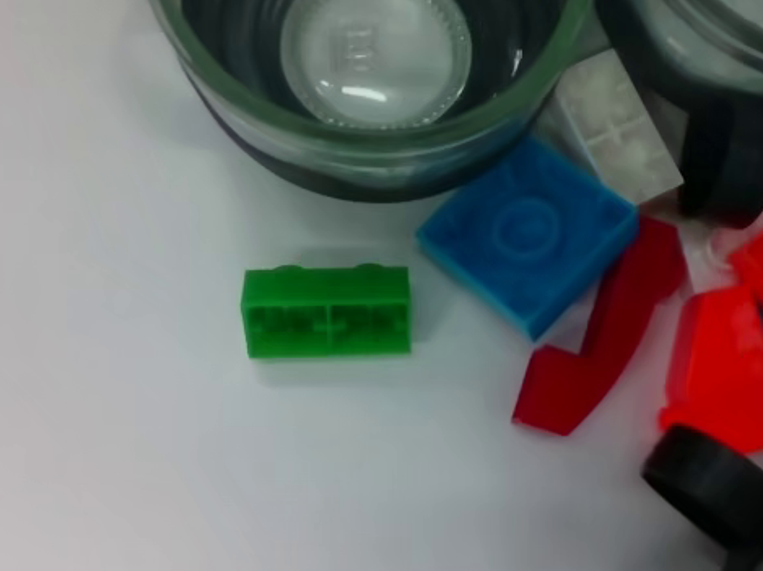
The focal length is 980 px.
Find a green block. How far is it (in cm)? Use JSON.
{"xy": [324, 309], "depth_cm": 19.0}
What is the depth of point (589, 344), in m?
0.198
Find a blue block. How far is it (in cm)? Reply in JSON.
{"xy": [527, 233], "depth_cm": 19.7}
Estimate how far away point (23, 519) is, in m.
0.187
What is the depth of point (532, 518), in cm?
19.8
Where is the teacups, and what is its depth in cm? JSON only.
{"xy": [371, 18], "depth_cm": 21.4}
